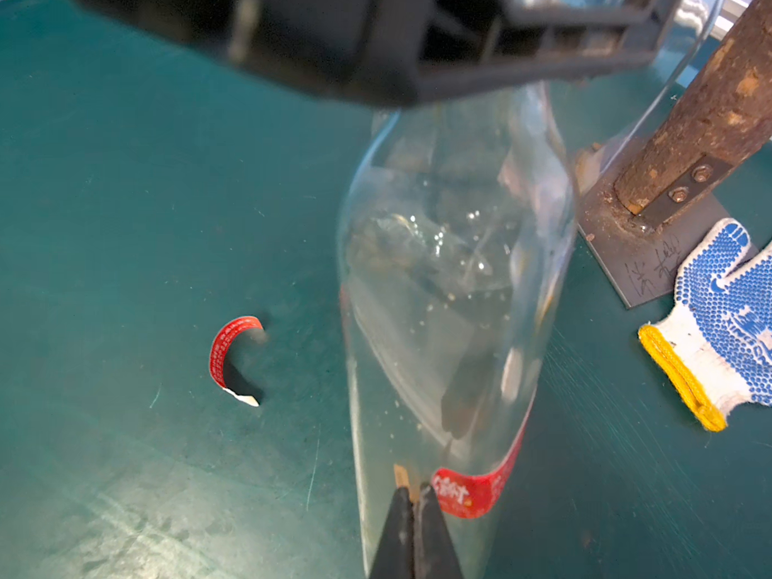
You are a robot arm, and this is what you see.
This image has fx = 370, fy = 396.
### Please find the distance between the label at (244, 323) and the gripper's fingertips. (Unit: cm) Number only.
19.8

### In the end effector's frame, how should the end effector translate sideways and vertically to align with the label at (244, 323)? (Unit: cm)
11.3 left, then 4.1 down

